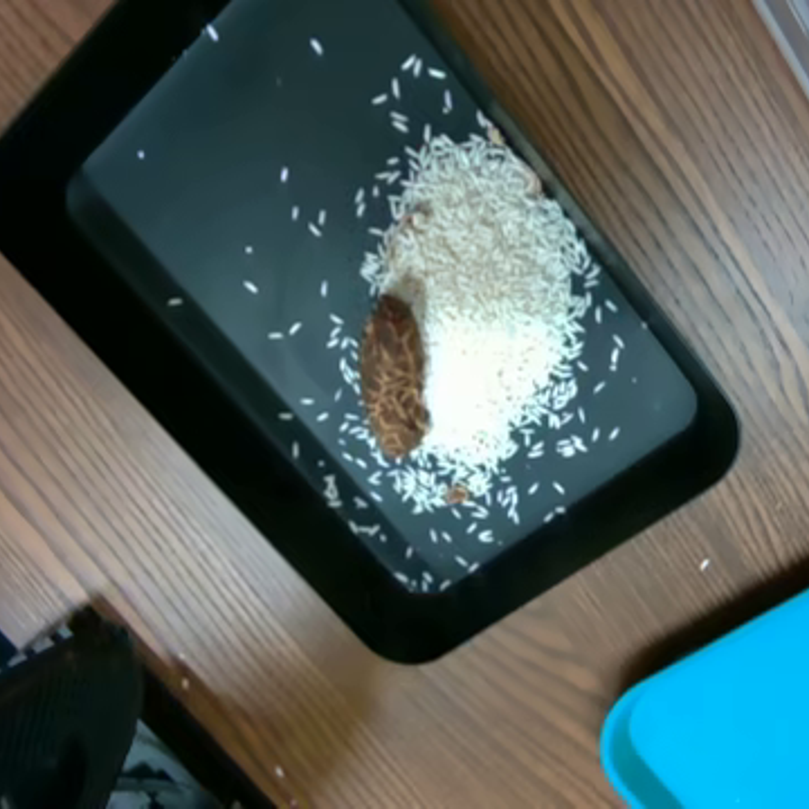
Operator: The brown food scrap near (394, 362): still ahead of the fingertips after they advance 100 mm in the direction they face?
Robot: Yep.
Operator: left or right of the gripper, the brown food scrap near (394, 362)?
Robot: Left.
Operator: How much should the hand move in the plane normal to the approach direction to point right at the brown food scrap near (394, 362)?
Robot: 38 mm left, 40 mm down.
